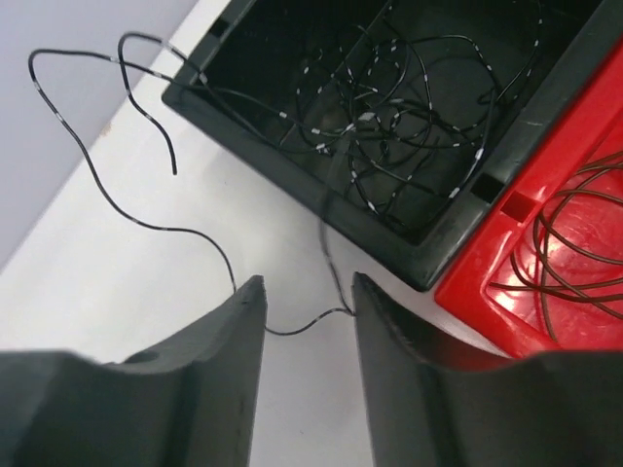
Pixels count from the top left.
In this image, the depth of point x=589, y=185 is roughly 167 mm.
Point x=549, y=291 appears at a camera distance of 161 mm.
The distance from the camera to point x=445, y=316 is 177 mm.
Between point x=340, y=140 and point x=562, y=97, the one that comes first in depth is point x=562, y=97.
